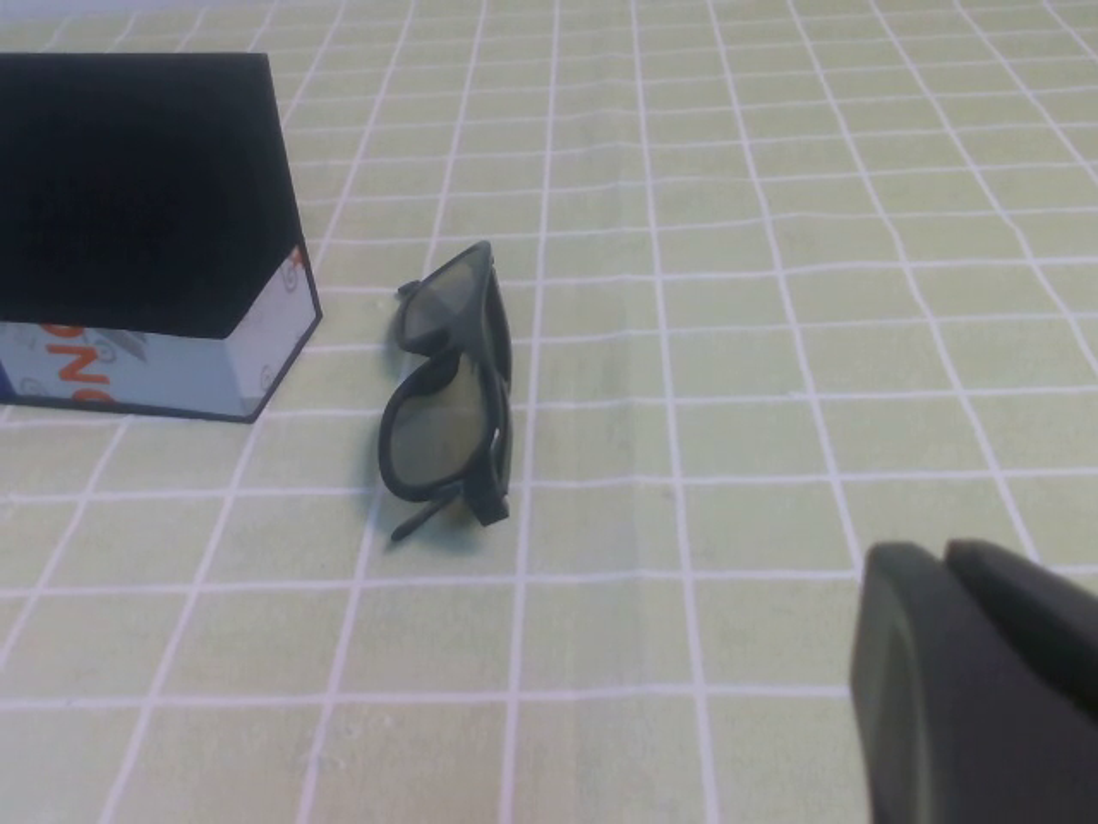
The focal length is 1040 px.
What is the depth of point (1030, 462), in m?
0.337
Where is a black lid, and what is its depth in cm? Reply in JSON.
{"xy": [150, 218], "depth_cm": 37.4}
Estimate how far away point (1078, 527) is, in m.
0.315
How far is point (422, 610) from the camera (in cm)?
30.4
